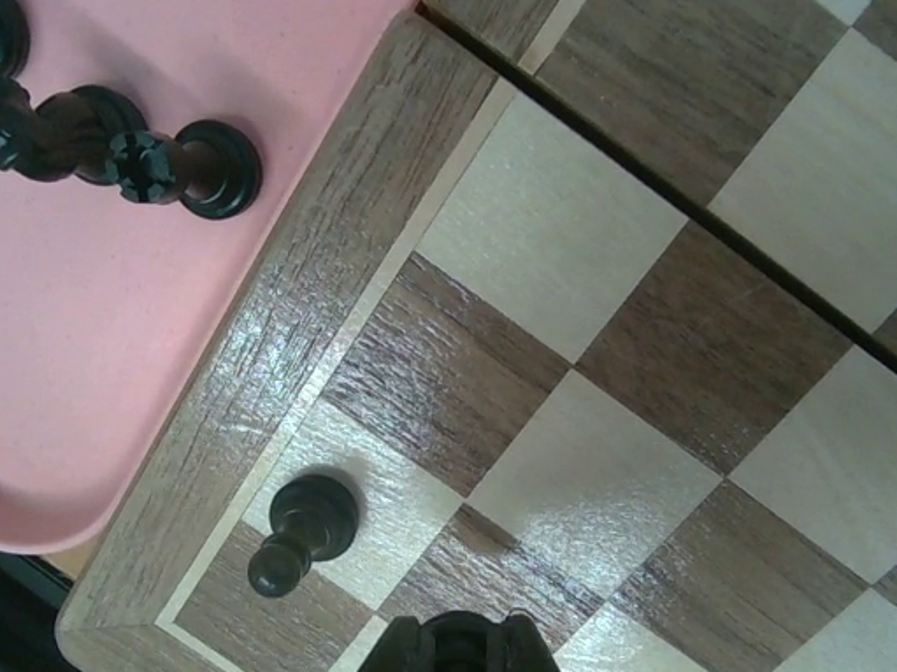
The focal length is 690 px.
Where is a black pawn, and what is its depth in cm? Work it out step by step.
Position in the image: (313, 511)
Opposite edges: (273, 501), (317, 560)
Size in pixels = √((317 − 273)² + (560 − 501)²) = 74 px
Actual size ≈ 1.3 cm
Distance from the camera = focal length × actual size / size in pixels = 690 × 1.3 / 74 = 12.1 cm
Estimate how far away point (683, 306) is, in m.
0.103
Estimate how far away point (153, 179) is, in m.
0.107
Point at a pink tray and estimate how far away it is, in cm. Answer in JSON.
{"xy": [60, 307], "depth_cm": 14.4}
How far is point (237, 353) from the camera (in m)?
0.117
